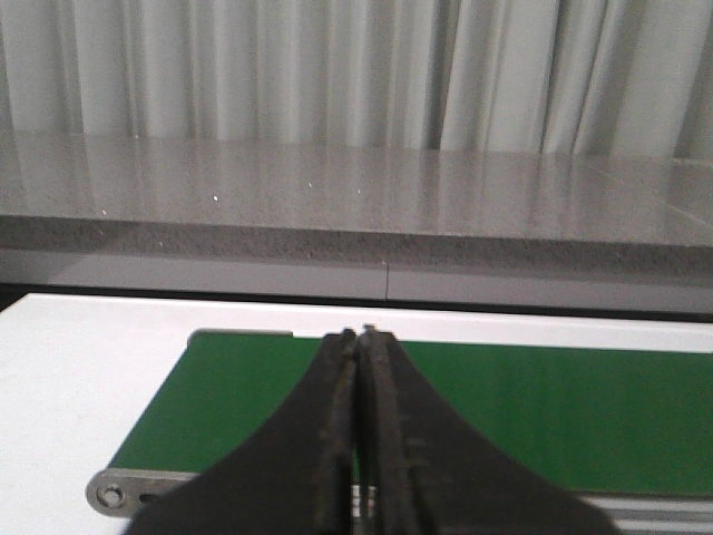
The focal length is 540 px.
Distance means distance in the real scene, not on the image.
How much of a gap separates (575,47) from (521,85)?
123 mm

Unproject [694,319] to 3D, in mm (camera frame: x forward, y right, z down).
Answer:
(627, 383, 87)

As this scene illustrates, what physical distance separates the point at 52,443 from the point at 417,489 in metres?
0.427

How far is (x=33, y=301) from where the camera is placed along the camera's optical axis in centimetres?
63.3

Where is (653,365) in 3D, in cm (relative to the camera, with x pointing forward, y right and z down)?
(40.0, 21.5, 8.9)

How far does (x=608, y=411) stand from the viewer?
0.345 m

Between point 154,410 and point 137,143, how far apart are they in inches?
36.54

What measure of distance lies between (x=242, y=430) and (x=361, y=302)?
0.330 m

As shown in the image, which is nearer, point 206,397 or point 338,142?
point 206,397

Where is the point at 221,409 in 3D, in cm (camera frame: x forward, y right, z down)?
(33.6, -8.3, 10.2)

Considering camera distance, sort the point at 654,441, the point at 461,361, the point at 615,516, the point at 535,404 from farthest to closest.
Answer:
the point at 461,361, the point at 535,404, the point at 654,441, the point at 615,516

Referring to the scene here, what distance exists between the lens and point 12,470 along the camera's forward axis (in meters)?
0.377

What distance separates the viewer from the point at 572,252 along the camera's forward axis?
0.594 metres

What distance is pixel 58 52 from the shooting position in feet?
3.644

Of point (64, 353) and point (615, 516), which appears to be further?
point (64, 353)

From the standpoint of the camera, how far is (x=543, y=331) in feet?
1.949

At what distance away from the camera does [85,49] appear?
1086 millimetres

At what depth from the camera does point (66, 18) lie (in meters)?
1.092

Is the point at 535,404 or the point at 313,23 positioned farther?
the point at 313,23

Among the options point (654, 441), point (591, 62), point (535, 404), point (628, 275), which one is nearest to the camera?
point (654, 441)

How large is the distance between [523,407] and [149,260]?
45.1 cm

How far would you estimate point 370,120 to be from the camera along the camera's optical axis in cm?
120.1
